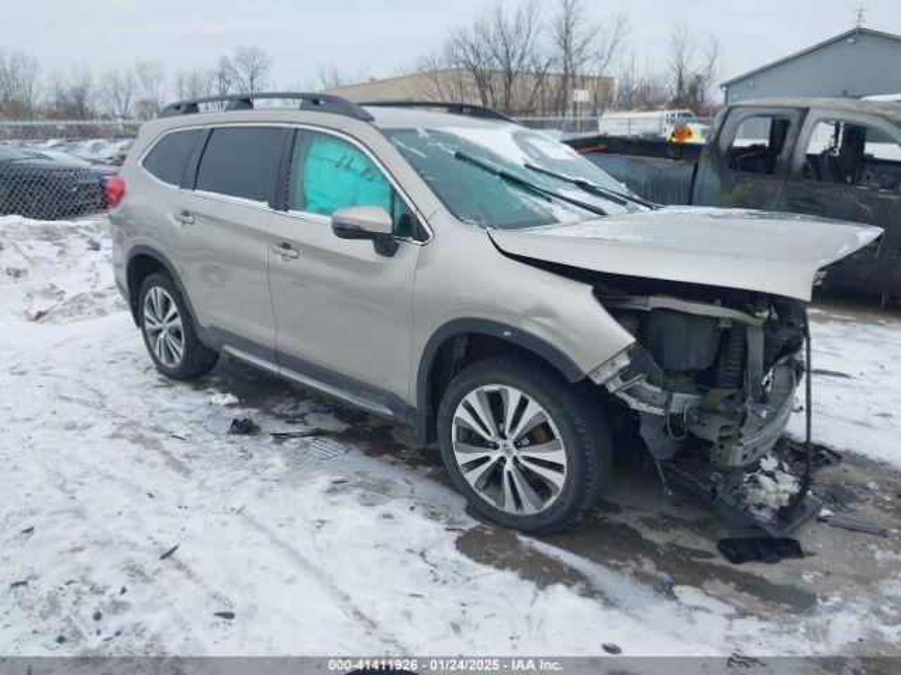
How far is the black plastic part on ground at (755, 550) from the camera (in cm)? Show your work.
Opposite edges: (718, 550), (802, 549)
Physical span: about 37.9 cm
Span in pixels = sqrt((802 - 718)^2 + (550 - 549)^2) = 84 px
Focal length: about 700 px
Depth = focal length * physical span / span in pixels = 700 * 37.9 / 84 = 315.8 cm
